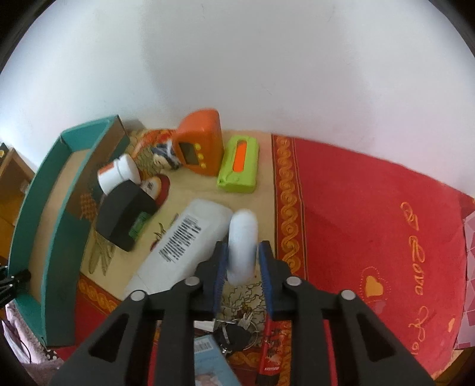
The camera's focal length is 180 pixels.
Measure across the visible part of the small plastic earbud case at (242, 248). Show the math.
Physical size ≈ 5.4 cm
Endpoints: (241, 285), (244, 209)
Size in the image = √((244 - 241)² + (285 - 209)²) = 76 px
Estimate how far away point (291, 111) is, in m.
0.204
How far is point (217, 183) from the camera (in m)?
0.188
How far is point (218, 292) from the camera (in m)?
0.076
